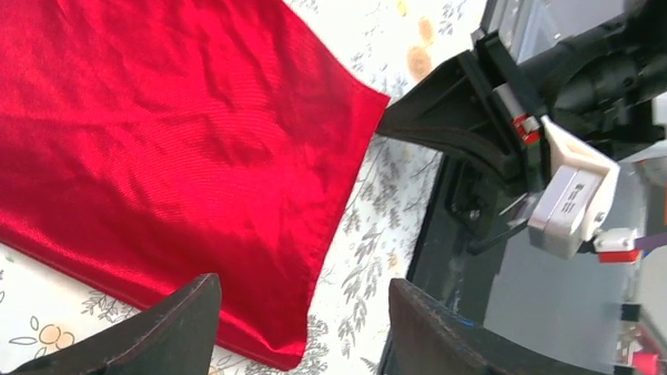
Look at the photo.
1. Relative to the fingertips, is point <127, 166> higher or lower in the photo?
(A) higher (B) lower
A
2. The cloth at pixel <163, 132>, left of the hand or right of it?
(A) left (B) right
A
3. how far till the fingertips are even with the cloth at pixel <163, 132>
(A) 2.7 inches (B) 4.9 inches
B
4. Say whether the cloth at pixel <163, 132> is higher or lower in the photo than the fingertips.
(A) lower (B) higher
B
